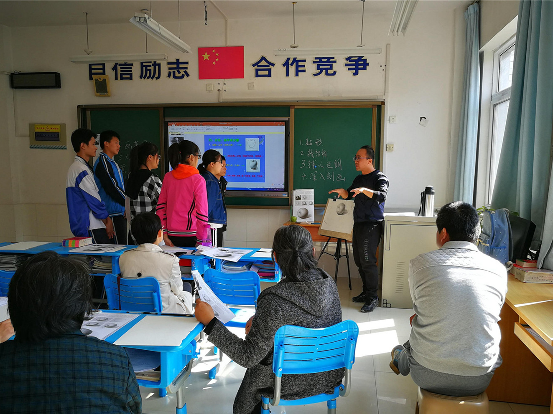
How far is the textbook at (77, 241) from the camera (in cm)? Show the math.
Edges: (62, 242), (92, 242)
Actual size ~ 26.4 cm
Size in the image = 92 - 62 = 30 px
Focal length ~ 490 px
Distance from the camera = focal length * actual size / size in the image = 490 * 26.4 / 30 = 431.2 cm
